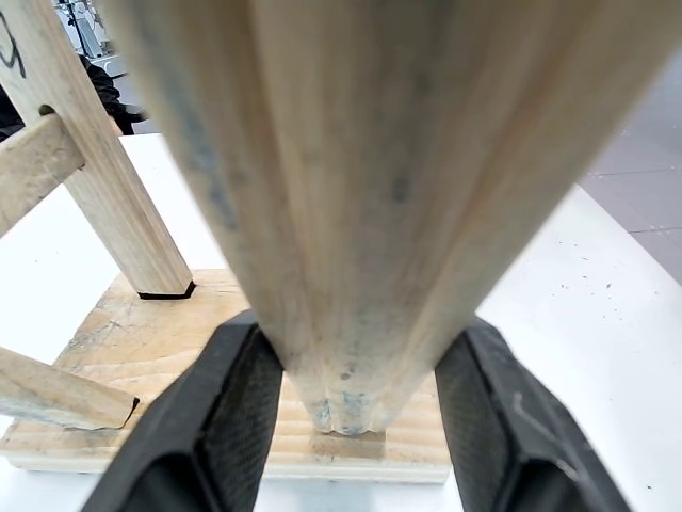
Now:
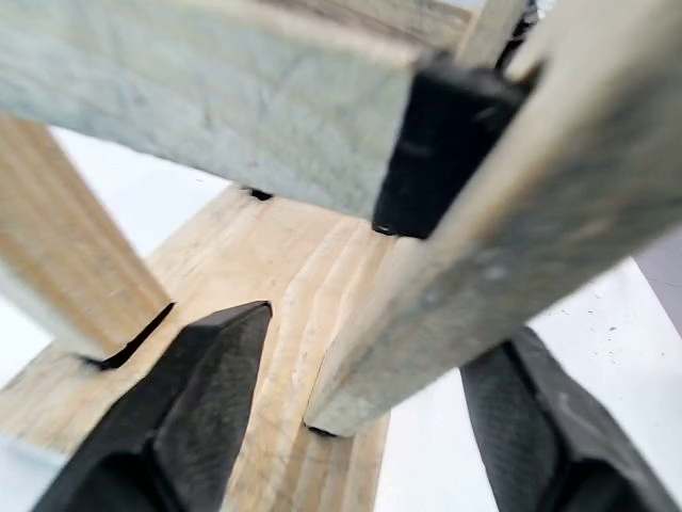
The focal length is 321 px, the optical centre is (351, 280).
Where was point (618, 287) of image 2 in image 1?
[599, 241]
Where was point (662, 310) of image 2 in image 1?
[642, 251]
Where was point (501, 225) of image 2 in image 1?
moved
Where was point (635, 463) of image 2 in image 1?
on the gripper
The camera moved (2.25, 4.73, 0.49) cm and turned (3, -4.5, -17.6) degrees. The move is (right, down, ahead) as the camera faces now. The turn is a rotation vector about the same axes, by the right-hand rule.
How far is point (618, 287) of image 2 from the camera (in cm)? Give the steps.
In image 1: (599, 241)
Lens distortion: small
With the camera's turn undone = (599, 241) rotated by (-3, 4.5, 17.6) degrees = (640, 342)
Shift in y = 342 - 287 = 55 px
Pixels from centre = 342 - 280 = 62 px
Depth = (focal length * move down - pixels from centre * move ahead) / shift = (321 * 4.73 - 62 * 0.49) / 55 = (1518.33 - 30.38) / 55 = 1487.95 / 55 = 27.1 cm
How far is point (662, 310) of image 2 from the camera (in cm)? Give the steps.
In image 1: (642, 251)
Lens distortion: small
With the camera's turn undone = (642, 251) rotated by (-3, 4.5, 17.6) degrees = (685, 367)
Shift in y = 367 - 310 = 57 px
Pixels from centre = 367 - 280 = 87 px
Depth = (focal length * move down - pixels from centre * move ahead) / shift = (321 * 4.73 - 87 * 0.49) / 57 = (1518.33 - 42.63) / 57 = 1475.7 / 57 = 25.9 cm
